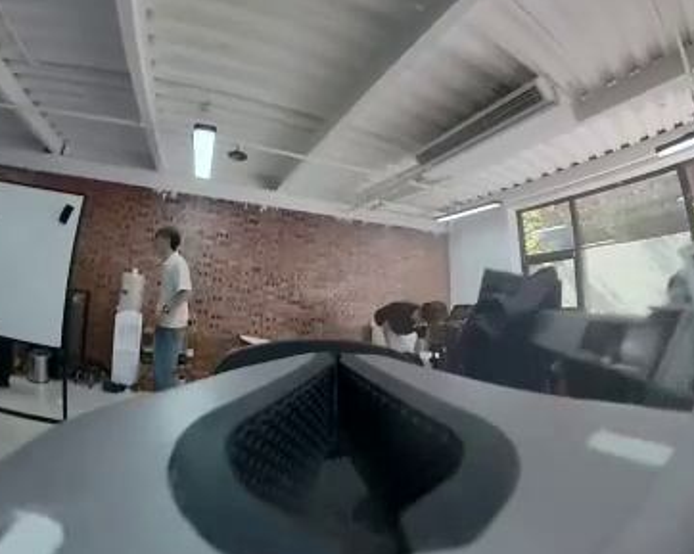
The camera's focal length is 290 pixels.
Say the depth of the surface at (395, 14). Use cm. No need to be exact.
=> 139 centimeters from the camera.
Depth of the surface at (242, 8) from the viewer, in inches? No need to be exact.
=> I'd estimate 49 inches.
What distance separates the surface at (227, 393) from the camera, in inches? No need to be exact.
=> Somewhere near 3 inches.
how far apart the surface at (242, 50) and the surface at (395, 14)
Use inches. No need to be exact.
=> Close to 45 inches.
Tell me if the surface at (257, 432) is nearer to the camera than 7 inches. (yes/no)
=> Yes
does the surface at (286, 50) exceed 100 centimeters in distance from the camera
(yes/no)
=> Yes
